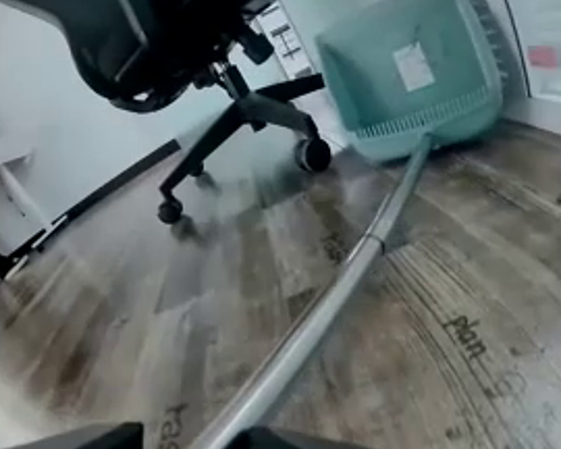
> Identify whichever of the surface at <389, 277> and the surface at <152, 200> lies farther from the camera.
surface at <152, 200>
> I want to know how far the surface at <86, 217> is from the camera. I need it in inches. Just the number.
82.7
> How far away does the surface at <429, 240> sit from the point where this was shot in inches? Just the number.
13.4
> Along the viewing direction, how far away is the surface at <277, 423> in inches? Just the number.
8.6
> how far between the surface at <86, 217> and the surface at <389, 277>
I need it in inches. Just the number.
93.6
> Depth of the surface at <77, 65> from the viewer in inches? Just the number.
27.1
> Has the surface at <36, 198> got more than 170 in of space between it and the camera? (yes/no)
no
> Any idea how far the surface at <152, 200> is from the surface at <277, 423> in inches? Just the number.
46.6
